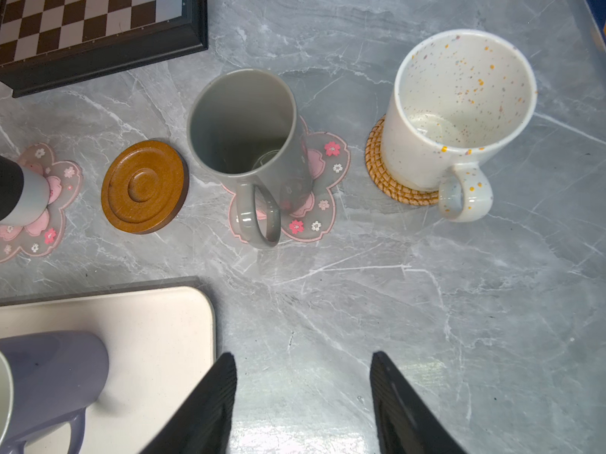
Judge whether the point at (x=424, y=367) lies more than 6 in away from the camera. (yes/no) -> Yes.
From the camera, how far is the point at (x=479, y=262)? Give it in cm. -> The depth is 24.2 cm.
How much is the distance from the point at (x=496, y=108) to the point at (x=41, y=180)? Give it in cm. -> Close to 50.3 cm.
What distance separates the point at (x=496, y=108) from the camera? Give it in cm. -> It's roughly 19.7 cm from the lens.
